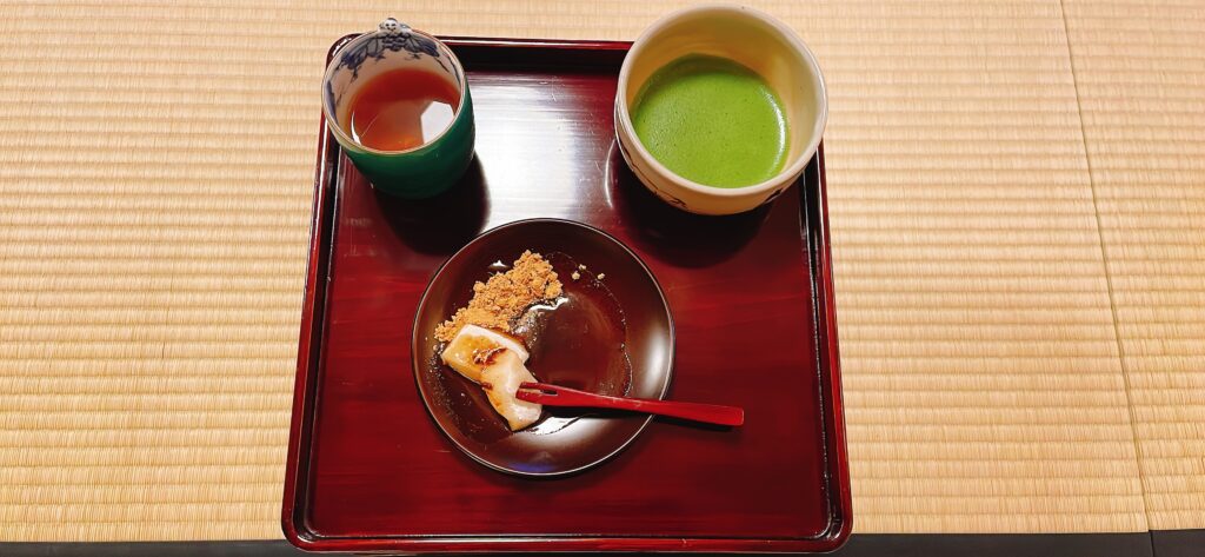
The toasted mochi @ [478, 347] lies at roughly 0.450m from the camera.
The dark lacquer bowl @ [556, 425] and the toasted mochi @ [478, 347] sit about 0.061m from each other.
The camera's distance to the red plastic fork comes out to 0.445m.
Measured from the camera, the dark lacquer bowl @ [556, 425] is 0.454m away.
